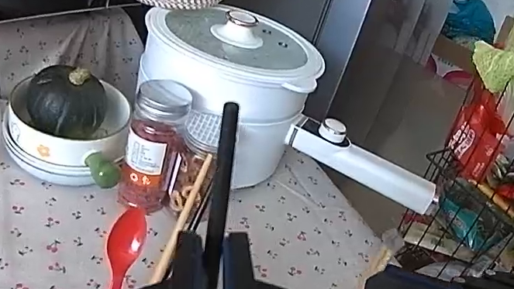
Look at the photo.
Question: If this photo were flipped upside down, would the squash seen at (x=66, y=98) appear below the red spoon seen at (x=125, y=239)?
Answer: Yes

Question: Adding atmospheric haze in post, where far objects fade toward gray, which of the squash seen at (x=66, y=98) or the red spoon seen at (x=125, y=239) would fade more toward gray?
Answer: The squash

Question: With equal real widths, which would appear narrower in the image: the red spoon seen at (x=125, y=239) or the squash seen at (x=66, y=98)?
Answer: The squash

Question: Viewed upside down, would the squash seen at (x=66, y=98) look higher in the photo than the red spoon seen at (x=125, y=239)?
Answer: No

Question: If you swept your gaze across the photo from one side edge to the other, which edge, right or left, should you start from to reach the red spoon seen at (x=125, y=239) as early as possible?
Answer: Left

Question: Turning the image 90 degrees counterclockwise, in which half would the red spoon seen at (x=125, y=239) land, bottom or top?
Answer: Bottom

